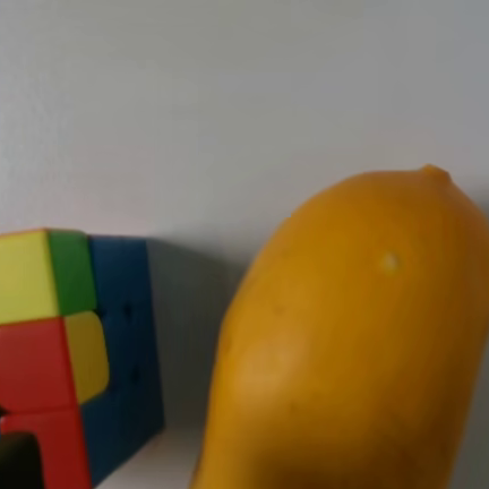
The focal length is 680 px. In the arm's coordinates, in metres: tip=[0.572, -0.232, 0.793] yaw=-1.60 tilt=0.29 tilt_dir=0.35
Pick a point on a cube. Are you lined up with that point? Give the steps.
Cube: at (31, 276)
Where the gripper would land: (320, 417)
Gap right in the image ≈ -0.060 m
Gap up in the image ≈ 0.028 m
Image right, in the arm's axes = (cos(yaw), sin(yaw)) = (cos(-1.60), sin(-1.60)) = (-0.029, -1.000)
Image up, in the arm's axes = (-sin(yaw), cos(yaw)) = (1.000, -0.029)
Move = gap right × image right + gap up × image up = -0.060 × (-0.029, -1.000) + 0.028 × (1.000, -0.029) = (0.030, 0.059) m
Target = tip + move = (0.572, -0.232) + (0.030, 0.059) = (0.602, -0.173) m
Distance to move = √(0.030² + 0.059²) = 0.066 m
Lined up (within 0.02 m)? 0.066 ≥ 0.02, so no
